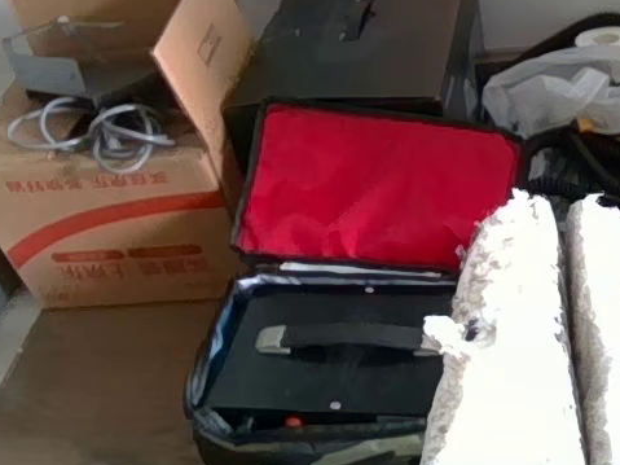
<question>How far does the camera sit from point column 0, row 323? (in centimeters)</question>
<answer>118.9</answer>
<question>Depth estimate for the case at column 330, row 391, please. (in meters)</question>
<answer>0.777</answer>
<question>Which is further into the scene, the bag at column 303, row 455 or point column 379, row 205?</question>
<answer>point column 379, row 205</answer>
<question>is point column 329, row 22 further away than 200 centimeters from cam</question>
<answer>No</answer>
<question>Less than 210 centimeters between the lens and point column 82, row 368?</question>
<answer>Yes</answer>
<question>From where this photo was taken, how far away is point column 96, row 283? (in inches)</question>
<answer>44.7</answer>
